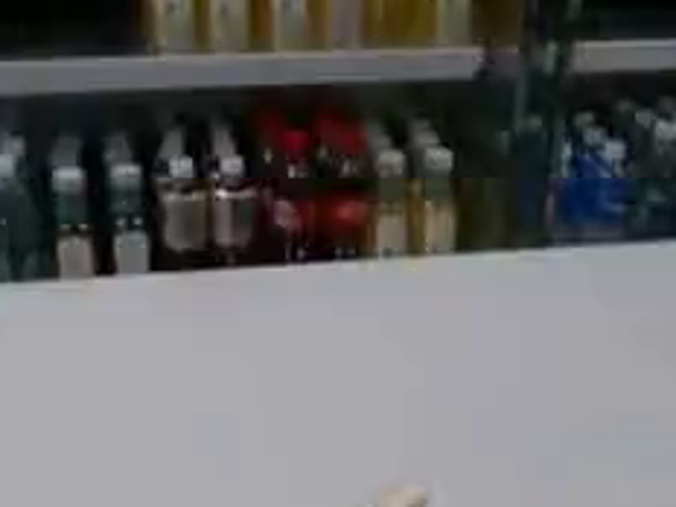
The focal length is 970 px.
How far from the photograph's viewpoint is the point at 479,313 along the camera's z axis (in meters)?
0.49

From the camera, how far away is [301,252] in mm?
1353

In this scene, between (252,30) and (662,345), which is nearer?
(662,345)

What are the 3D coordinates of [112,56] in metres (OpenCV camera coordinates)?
(-0.274, -0.237, 1.178)

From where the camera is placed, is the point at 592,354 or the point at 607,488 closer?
the point at 607,488

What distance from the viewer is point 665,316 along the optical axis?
49.5 centimetres

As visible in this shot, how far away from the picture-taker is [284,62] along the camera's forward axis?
1.23 meters

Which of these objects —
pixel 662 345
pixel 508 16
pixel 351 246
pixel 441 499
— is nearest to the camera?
pixel 441 499

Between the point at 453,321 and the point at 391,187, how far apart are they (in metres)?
0.87

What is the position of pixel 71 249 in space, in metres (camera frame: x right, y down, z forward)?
(-0.351, -0.005, 1.269)

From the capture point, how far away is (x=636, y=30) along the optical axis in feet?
4.38

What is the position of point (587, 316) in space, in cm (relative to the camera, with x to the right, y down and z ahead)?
(12.8, 3.2, 49.2)

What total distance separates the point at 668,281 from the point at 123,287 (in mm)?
295

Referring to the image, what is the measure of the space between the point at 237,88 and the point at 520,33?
0.45 meters

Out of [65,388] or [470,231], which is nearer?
[65,388]

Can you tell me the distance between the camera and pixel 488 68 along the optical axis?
50.97 inches

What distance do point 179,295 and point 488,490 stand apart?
204 mm

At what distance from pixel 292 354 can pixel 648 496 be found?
0.557 ft

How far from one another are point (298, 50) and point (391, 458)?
942 mm

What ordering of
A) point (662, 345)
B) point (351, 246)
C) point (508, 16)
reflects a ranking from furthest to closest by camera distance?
point (351, 246), point (508, 16), point (662, 345)

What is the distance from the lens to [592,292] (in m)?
0.52

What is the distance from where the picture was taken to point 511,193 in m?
1.31

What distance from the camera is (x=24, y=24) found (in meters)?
1.19
